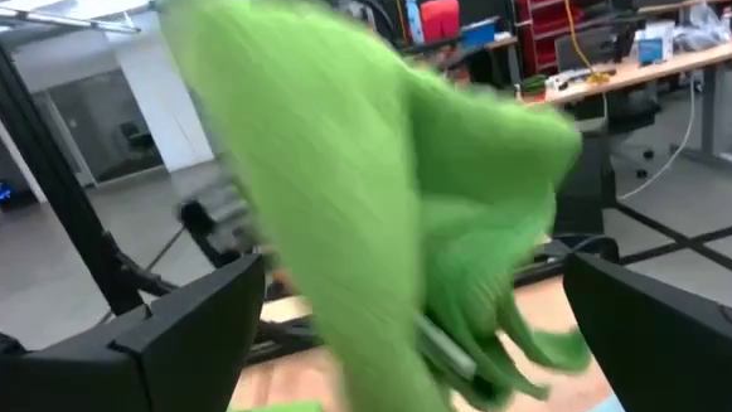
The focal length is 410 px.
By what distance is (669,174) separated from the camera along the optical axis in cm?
264.0

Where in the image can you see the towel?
(386,223)

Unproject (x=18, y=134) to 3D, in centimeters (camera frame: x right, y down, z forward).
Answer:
(-46.2, -9.5, 54.4)

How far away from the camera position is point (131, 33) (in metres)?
4.965

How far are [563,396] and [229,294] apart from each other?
1.759ft

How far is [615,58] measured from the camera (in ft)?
8.183

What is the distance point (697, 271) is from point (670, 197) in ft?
2.552

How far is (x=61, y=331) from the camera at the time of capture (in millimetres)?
2803

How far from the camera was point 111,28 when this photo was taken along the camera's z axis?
4917 millimetres

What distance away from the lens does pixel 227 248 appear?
0.725 feet

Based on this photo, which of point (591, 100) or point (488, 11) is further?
point (488, 11)

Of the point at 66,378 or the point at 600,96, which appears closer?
the point at 66,378

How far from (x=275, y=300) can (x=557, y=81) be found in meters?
2.283

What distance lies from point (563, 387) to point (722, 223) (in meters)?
2.200

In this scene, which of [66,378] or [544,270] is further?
[544,270]

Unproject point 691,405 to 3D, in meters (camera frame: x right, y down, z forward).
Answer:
(0.056, 0.034, 0.069)

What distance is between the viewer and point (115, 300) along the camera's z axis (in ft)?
2.092

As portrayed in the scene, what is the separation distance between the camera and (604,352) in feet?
0.296
